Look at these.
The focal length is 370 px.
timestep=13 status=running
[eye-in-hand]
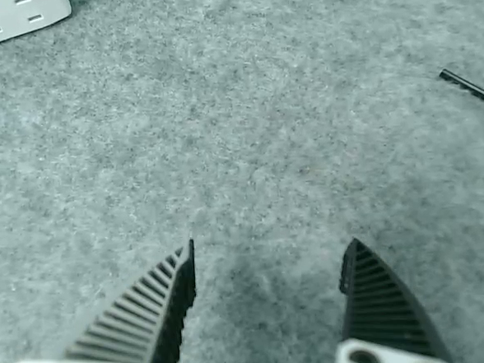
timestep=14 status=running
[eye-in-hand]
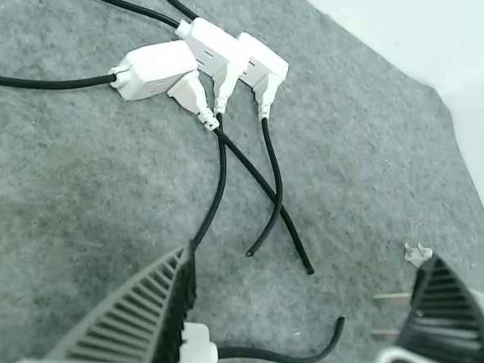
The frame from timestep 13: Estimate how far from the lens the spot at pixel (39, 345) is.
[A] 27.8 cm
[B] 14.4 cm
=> [B] 14.4 cm
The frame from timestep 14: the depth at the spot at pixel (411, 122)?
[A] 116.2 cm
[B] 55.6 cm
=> [B] 55.6 cm
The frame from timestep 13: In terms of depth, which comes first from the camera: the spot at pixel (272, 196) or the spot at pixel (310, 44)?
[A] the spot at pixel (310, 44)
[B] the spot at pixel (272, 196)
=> [B] the spot at pixel (272, 196)
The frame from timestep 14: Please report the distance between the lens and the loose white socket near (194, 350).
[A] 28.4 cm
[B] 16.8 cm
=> [B] 16.8 cm
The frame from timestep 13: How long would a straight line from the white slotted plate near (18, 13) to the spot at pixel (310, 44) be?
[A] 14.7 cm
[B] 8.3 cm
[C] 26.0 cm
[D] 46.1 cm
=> [A] 14.7 cm
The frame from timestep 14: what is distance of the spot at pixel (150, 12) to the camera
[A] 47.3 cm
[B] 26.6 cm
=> [B] 26.6 cm
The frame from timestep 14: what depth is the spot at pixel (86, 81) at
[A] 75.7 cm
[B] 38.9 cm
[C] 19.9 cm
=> [C] 19.9 cm
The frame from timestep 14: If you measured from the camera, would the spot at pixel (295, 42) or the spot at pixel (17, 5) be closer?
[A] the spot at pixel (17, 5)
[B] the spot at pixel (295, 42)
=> [A] the spot at pixel (17, 5)
